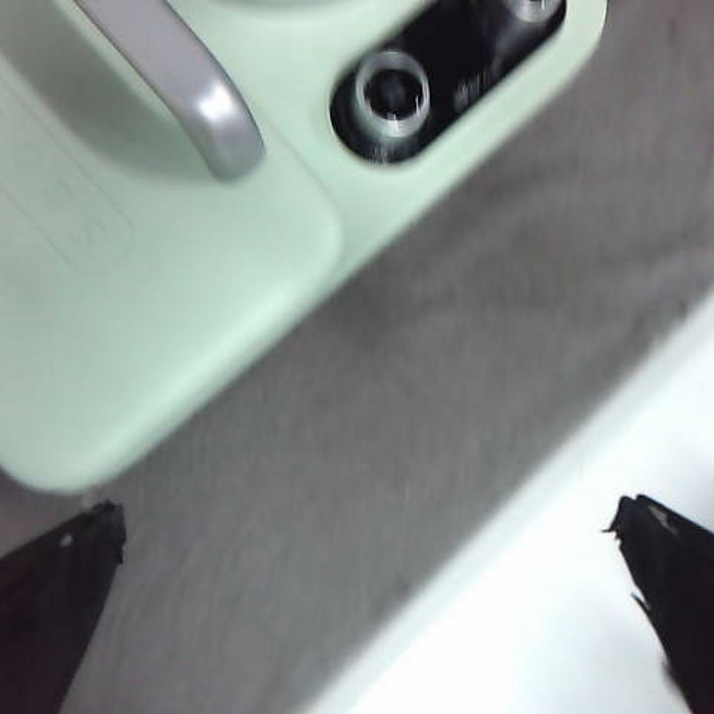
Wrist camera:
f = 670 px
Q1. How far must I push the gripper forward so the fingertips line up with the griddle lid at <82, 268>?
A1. 0.147m.

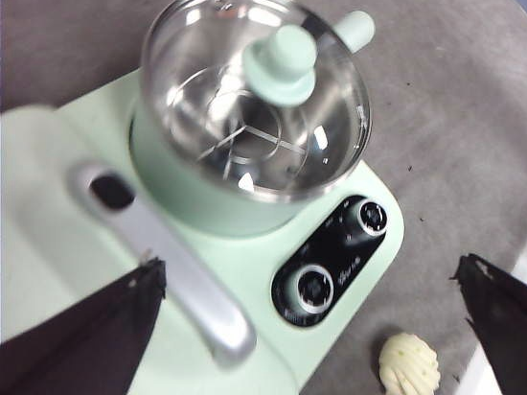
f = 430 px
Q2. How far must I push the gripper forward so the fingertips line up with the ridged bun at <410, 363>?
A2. 0.191m.

